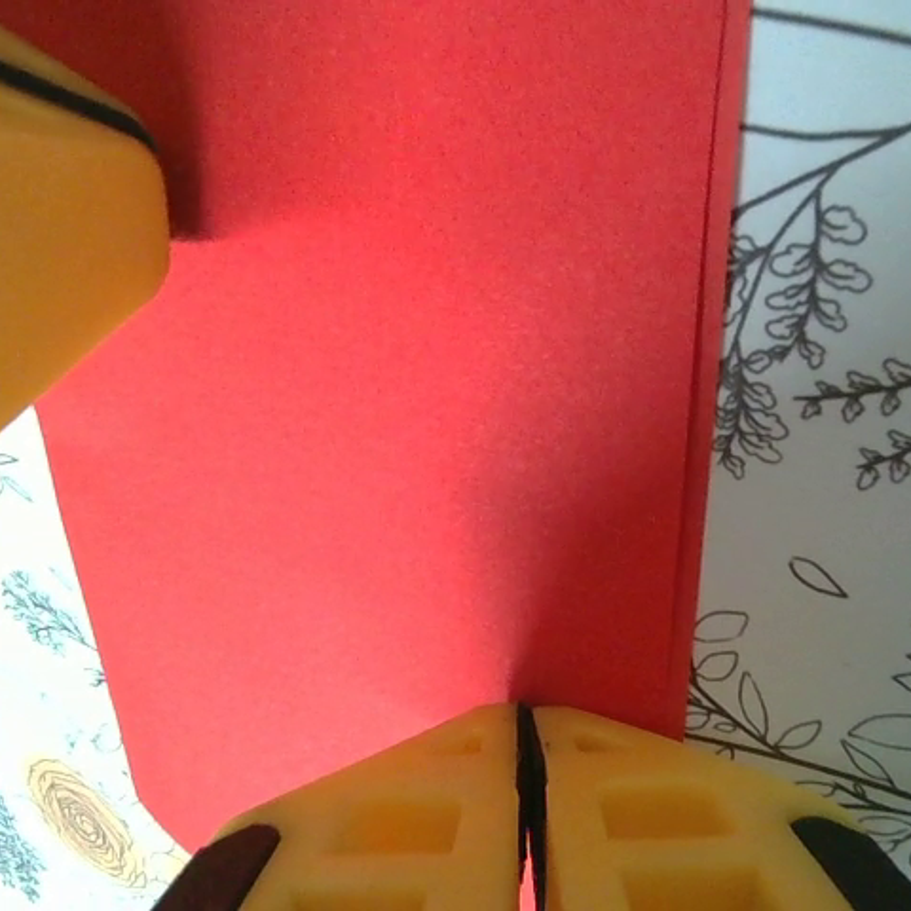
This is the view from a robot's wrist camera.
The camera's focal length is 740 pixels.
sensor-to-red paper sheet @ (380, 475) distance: 8.5 cm
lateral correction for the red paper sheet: Left
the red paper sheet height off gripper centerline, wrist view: Up by 3.4 cm
